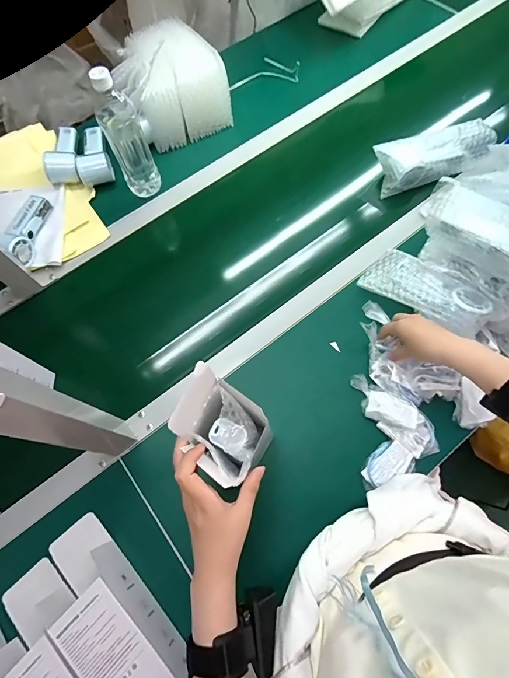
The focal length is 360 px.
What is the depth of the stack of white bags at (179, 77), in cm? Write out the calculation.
Edge pixels: (149, 25), (197, 140)
True size ≈ 25.9 cm
Apparent size = √((197 - 149)² + (140 - 25)²) = 125 px
Distance from the camera = focal length × true size / apparent size = 360 × 25.9 / 125 = 74.6 cm
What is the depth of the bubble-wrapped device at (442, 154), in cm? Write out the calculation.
Edge pixels: (382, 169), (497, 140)
True size ≈ 22.5 cm
Apparent size = √((497 - 382)² + (169 - 140)²) = 119 px
Distance from the camera = focal length × true size / apparent size = 360 × 22.5 / 119 = 68.1 cm
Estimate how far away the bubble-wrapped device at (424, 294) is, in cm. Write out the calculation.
Edge pixels: (373, 264), (489, 321)
True size ≈ 20.4 cm
Apparent size = √((489 - 373)² + (321 - 264)²) = 129 px
Distance from the camera = focal length × true size / apparent size = 360 × 20.4 / 129 = 56.9 cm
